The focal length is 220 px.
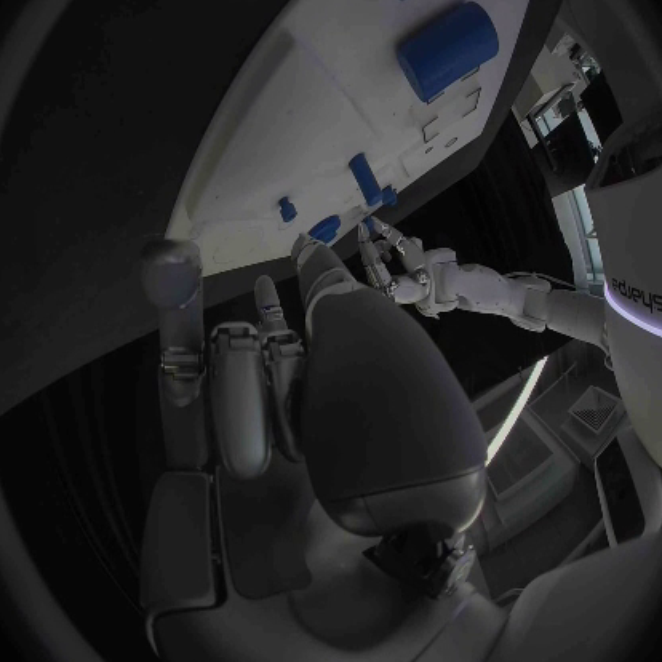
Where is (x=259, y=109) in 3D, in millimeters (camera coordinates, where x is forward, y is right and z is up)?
(73, -32, 80)

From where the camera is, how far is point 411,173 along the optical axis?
30.0cm

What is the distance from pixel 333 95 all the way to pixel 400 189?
31.8cm

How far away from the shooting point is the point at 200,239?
15.6 cm

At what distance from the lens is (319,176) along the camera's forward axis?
16.0 cm

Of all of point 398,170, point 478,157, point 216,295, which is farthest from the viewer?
point 478,157

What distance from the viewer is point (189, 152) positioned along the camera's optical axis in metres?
0.089

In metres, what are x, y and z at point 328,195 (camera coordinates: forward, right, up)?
(0.214, -0.002, 0.117)

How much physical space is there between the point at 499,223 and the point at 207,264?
157.7cm

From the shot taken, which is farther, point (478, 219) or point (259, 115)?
point (478, 219)

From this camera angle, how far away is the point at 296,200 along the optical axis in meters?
0.178

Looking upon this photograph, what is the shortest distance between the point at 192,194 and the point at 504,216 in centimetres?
161.0

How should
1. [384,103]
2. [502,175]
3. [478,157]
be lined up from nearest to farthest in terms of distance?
[384,103], [478,157], [502,175]

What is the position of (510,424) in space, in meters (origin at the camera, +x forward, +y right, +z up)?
(1.391, 1.506, -0.653)

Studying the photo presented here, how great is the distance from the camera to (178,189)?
105mm

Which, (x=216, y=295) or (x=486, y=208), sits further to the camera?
(x=486, y=208)

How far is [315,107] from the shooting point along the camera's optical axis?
0.297 feet

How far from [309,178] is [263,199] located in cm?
4.1

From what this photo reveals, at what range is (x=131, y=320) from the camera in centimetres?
19.1

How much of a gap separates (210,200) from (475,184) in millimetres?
1529

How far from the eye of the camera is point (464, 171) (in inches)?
20.99

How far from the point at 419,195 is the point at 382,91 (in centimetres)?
48.3
